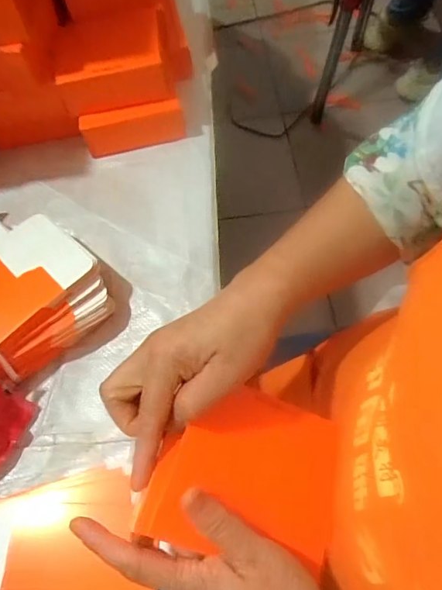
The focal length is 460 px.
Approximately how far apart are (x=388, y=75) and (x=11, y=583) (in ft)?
5.457

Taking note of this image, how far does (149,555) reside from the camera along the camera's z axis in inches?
11.06

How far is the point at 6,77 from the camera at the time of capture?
49.8 cm

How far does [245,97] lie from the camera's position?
4.971ft

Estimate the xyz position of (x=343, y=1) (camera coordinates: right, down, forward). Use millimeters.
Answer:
(306, -739, 1160)

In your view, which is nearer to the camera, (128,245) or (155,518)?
(155,518)

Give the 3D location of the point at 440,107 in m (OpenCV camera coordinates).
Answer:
(0.148, -0.127, 0.314)

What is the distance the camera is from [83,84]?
20.31 inches

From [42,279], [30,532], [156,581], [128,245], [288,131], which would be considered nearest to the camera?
[156,581]

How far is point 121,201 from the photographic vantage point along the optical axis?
549 millimetres

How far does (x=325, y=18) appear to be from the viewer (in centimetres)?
155.0

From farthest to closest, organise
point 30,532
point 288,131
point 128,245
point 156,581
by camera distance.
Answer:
point 288,131 → point 128,245 → point 30,532 → point 156,581

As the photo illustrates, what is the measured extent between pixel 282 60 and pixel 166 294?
1.313 metres

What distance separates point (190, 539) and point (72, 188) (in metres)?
0.425

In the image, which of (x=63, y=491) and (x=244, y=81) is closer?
(x=63, y=491)

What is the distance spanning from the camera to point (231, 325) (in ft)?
0.970

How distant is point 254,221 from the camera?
50.75 inches

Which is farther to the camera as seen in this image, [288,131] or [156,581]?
[288,131]

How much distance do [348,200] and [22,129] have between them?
42.7 centimetres

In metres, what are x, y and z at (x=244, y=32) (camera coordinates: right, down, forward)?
(0.078, -0.908, 1.577)

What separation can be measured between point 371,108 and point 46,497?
1477 mm

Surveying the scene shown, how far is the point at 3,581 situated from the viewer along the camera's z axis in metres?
0.360

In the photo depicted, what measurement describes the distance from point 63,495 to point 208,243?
290 millimetres
